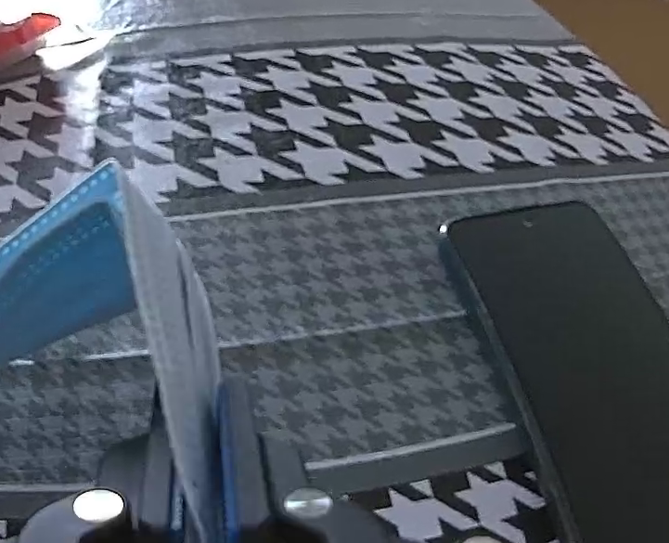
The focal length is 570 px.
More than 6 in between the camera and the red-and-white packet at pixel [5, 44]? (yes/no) yes
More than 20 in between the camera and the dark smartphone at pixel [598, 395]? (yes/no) no
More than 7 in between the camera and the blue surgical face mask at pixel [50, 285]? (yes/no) no
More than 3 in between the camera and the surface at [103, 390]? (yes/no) yes
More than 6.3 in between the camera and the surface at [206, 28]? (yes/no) yes
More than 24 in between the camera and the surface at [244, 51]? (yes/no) no
